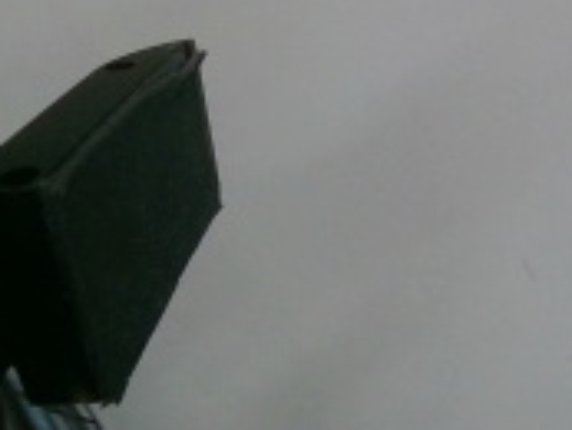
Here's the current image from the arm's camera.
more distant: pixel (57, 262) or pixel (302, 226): pixel (302, 226)
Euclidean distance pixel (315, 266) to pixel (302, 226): 1.1 cm
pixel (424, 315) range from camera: 18.5 cm
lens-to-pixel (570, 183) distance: 19.9 cm
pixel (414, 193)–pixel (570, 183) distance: 4.7 cm
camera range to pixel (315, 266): 19.0 cm
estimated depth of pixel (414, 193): 19.7 cm
